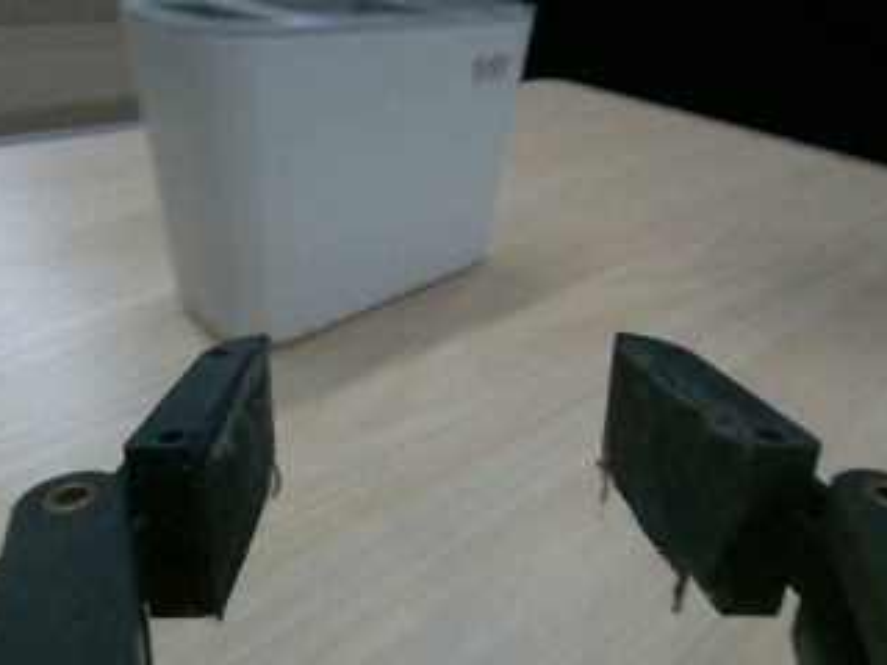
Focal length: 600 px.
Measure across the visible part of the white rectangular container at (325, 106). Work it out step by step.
Real span ≈ 14.1 cm
Edges: (156, 170), (500, 170)
Apparent span = 500 − 156 = 344 px
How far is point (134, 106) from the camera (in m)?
1.443
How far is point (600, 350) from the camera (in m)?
0.241
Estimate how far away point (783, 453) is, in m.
0.066
